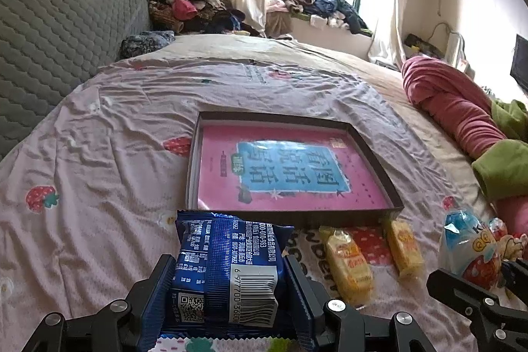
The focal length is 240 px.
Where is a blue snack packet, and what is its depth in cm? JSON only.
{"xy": [228, 282], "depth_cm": 10.0}
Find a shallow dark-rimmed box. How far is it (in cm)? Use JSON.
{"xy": [268, 168], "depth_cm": 35.4}
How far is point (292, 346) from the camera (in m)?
0.18
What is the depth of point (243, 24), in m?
1.71
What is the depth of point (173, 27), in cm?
127.2
